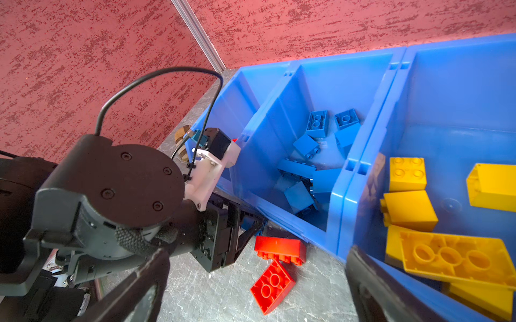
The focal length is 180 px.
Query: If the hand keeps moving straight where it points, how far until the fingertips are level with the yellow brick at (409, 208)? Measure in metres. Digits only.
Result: 0.090
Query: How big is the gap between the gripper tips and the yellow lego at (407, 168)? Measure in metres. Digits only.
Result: 0.214
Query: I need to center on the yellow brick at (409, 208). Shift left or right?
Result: right
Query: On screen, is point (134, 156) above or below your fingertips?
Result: above
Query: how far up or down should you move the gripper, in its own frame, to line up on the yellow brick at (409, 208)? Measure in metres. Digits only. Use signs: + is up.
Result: -0.044
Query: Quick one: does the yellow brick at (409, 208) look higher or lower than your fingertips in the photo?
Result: higher
